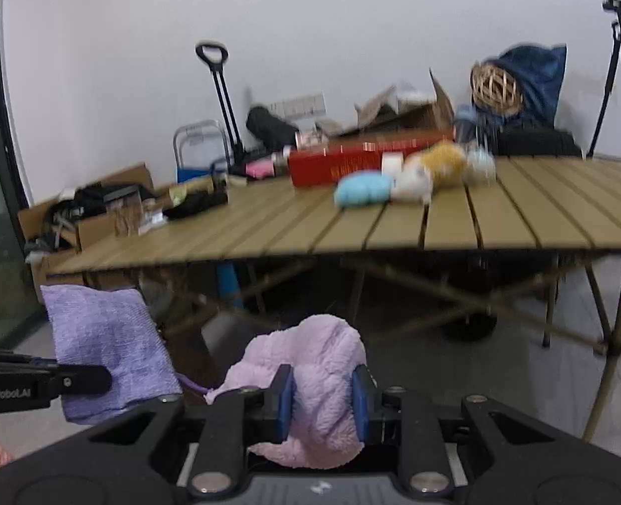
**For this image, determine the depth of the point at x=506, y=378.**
About 77.8 cm.

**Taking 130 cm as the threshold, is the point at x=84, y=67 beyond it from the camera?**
Yep.

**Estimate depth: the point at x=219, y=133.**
About 161.4 cm.

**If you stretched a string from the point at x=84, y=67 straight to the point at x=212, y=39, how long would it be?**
About 89.1 cm.

